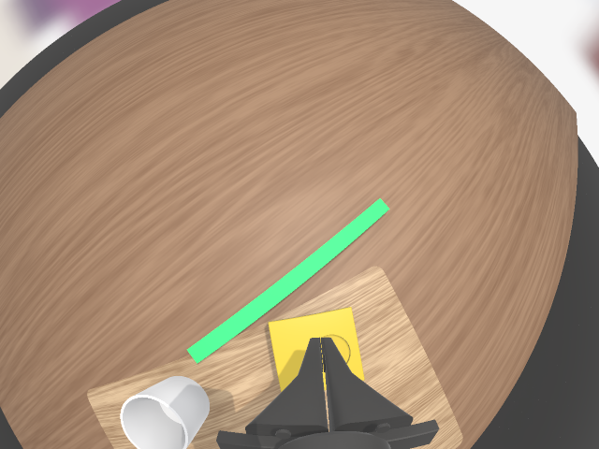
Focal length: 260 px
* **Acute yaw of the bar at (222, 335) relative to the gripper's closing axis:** 39 degrees
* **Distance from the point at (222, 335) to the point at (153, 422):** 0.097 m
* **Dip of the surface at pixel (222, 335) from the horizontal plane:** 0 degrees
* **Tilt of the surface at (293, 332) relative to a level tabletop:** 0 degrees
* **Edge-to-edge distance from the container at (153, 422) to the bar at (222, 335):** 0.018 m
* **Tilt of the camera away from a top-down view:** 20 degrees
